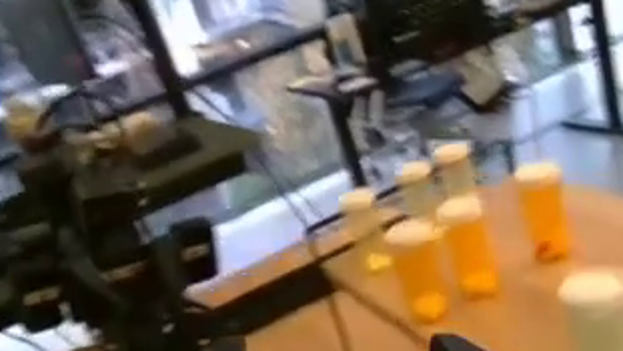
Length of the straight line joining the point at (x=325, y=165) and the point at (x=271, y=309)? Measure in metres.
3.381 metres
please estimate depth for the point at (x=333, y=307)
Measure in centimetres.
76.9 centimetres
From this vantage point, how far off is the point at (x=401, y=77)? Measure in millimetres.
2529 millimetres
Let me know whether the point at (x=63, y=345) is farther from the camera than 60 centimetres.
yes
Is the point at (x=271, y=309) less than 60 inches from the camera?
yes
